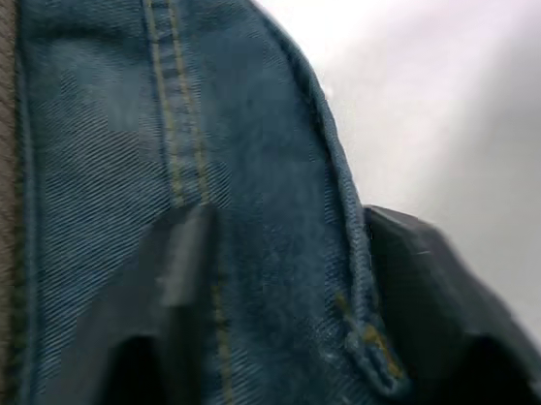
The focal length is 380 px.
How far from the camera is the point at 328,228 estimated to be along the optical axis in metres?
0.087

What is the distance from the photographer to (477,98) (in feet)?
0.437

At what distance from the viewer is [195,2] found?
0.403ft

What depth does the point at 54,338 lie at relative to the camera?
7.6 cm

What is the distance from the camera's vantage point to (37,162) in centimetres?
9.6

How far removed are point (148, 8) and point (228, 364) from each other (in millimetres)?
106

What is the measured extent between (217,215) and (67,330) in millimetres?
40

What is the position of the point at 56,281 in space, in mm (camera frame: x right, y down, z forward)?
(-48, 18, 84)

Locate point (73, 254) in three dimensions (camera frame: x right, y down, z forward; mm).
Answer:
(-46, 12, 87)

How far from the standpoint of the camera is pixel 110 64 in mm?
113

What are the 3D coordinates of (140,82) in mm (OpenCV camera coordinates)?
(-39, -35, 112)

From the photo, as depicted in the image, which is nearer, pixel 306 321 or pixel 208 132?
pixel 306 321

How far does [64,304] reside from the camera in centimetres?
8.1

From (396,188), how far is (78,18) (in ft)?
0.356

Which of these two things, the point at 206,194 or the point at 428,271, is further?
the point at 206,194

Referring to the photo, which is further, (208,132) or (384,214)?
(208,132)

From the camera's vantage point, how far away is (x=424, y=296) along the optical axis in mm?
65

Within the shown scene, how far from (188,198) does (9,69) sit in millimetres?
62

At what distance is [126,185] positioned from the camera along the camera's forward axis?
3.81 inches

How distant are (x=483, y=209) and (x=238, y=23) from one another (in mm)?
93

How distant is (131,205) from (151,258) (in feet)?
0.099
